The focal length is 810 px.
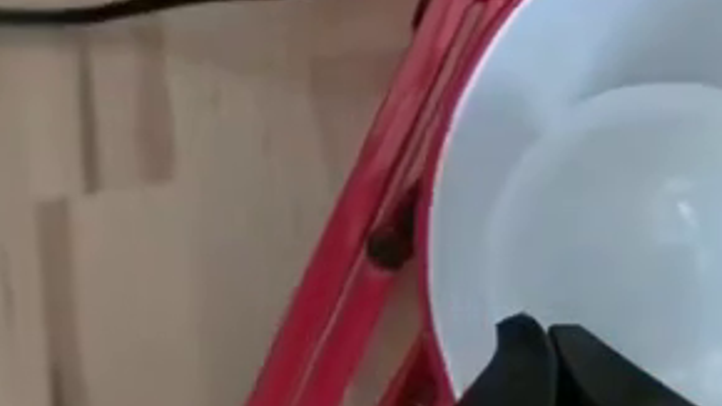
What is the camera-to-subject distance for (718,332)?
0.525 feet

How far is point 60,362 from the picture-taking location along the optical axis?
0.249 m

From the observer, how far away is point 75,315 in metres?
0.251

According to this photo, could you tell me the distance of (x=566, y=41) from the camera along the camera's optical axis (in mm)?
147

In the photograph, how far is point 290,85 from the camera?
0.257 meters

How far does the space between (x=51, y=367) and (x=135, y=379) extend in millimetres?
25

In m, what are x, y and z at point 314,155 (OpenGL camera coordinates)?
(-0.013, 0.015, -0.254)

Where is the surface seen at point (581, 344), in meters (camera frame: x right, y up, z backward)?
(0.026, -0.017, -0.093)

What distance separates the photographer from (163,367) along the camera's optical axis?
0.247 meters

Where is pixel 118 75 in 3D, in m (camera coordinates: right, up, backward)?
(-0.073, 0.039, -0.261)

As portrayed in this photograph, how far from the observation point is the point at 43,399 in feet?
0.813

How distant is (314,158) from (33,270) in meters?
0.089

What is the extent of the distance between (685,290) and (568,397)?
0.299 ft

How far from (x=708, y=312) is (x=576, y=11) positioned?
6.9 centimetres

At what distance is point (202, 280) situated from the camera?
0.250 meters

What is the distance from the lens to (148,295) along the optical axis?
251 mm

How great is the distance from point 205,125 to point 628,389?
7.79 inches
